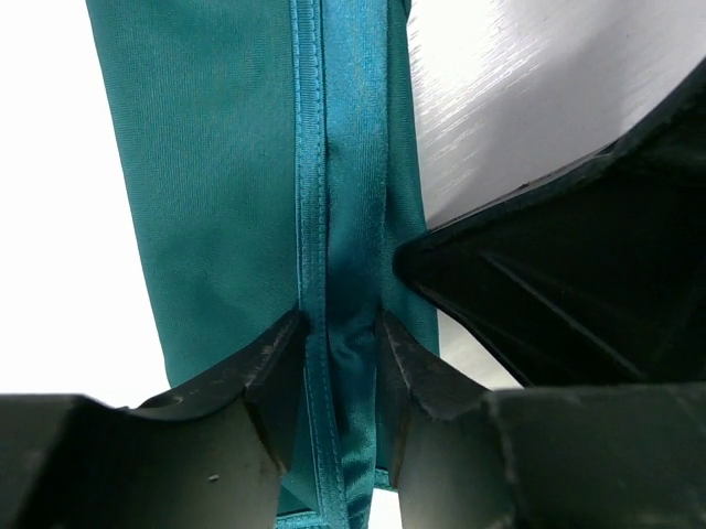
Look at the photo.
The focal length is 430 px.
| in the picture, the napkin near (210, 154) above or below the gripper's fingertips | above |
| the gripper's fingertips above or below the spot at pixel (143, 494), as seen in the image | above |
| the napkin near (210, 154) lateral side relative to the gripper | left |
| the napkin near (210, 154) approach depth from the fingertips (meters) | 0.028 |
